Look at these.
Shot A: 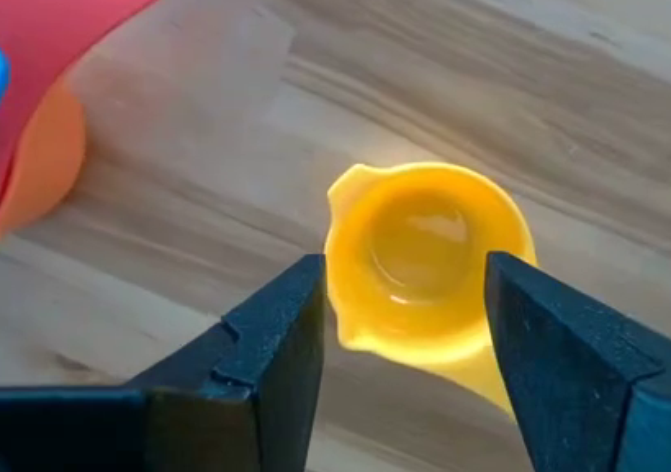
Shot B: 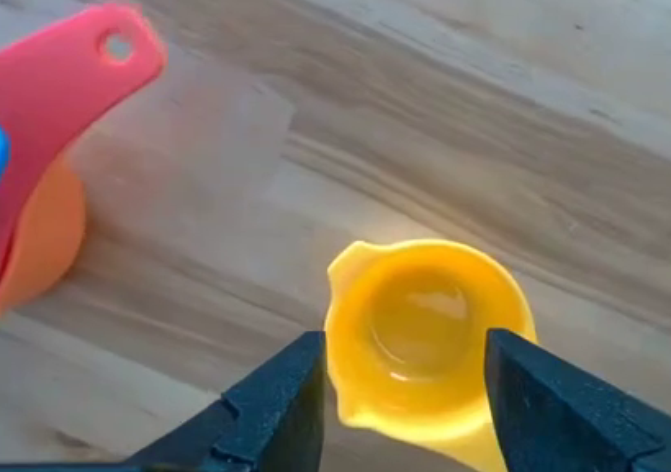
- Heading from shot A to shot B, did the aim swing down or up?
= up
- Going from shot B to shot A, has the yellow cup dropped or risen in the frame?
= risen
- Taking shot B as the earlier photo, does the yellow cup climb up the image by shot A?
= yes
